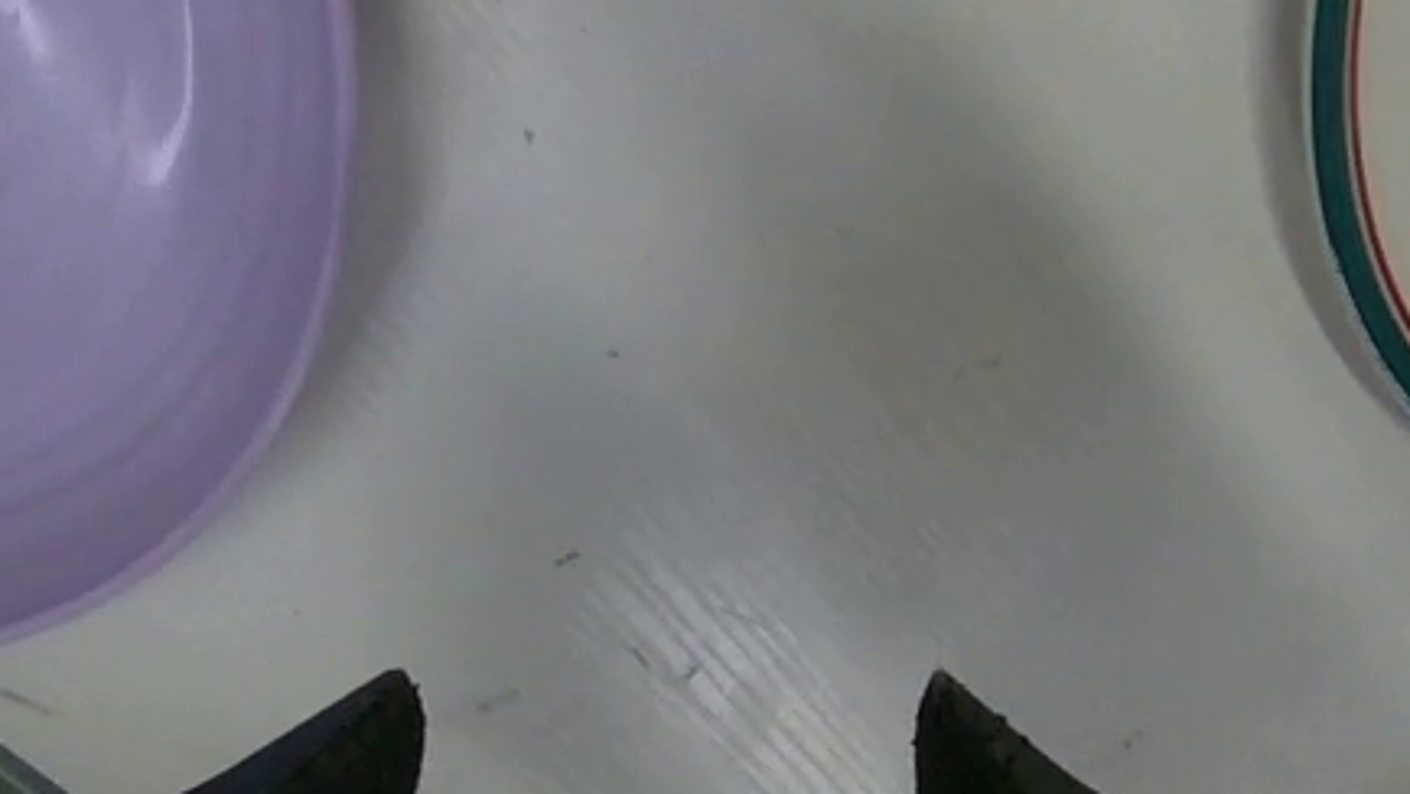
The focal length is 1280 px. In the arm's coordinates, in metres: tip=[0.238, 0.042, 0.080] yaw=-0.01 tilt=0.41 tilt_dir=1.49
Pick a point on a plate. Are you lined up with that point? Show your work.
Plate: pixel (11, 37)
Going straight down, the gripper lands at: (663, 453)
Error right in the image ≈ -0.093 m
Error up in the image ≈ 0.066 m
Image right, in the arm's axes = (cos(yaw), sin(yaw)) = (cos(-0.01), sin(-0.01)) = (1.000, -0.010)
Image up, in the arm's axes = (-sin(yaw), cos(yaw)) = (0.010, 1.000)
Move = error right × image right + error up × image up = -0.093 × (1.000, -0.010) + 0.066 × (0.010, 1.000) = (-0.092, 0.067) m
New position = tip + move = (0.238, 0.042) + (-0.092, 0.067) = (0.146, 0.109) m
Length of the move = √((-0.092)² + 0.067²) = 0.114 m
Lined up (within 0.02 m)? 0.114 ≥ 0.02, so no
